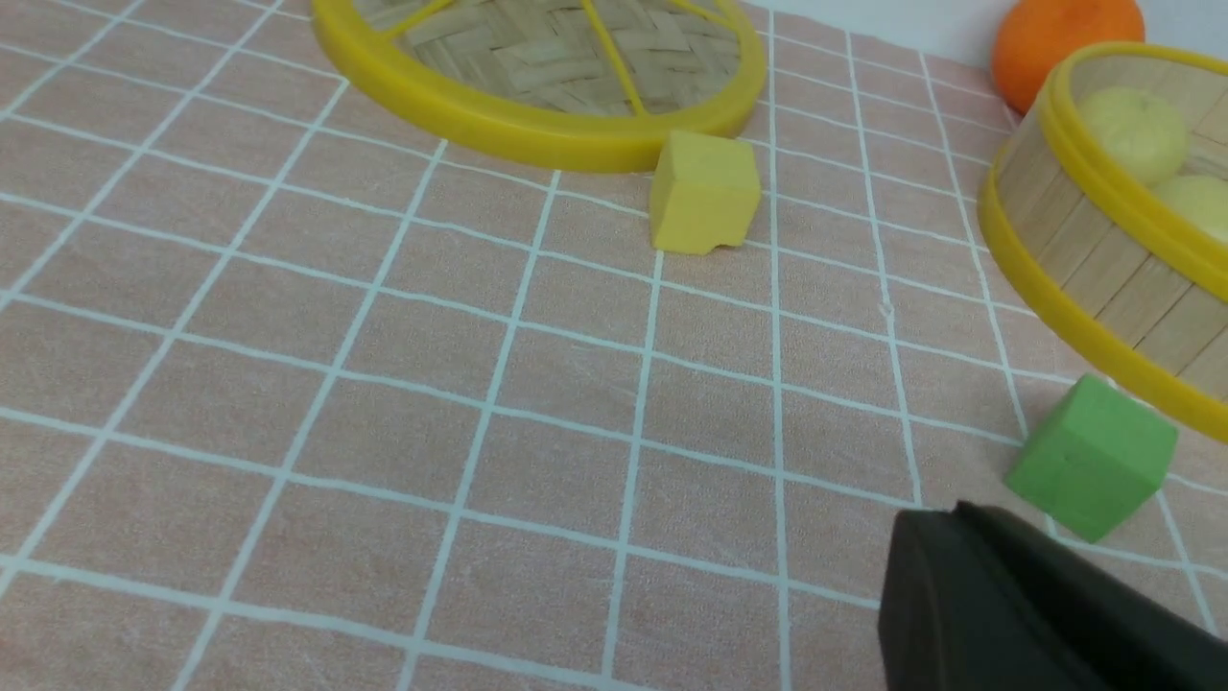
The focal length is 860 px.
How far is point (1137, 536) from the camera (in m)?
0.299
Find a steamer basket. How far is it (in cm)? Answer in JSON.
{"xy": [1115, 270], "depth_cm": 34.3}
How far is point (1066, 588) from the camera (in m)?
0.096
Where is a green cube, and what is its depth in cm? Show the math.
Location: (1094, 462)
Edge pixels: (1055, 519), (1136, 401)
Size in the image = √((1136 - 1055)² + (519 - 401)²) = 143 px
True size ≈ 4.7 cm
Distance from the camera = focal length · true size / size in the image = 860 · 4.7 / 143 = 28.3 cm
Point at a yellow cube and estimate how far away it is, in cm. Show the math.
Location: (705, 180)
Edge pixels: (695, 254), (715, 137)
Size in the image = √((715 - 695)² + (254 - 137)²) = 119 px
True size ≈ 4.6 cm
Distance from the camera = focal length · true size / size in the image = 860 · 4.6 / 119 = 33.2 cm
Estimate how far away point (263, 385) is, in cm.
25.3
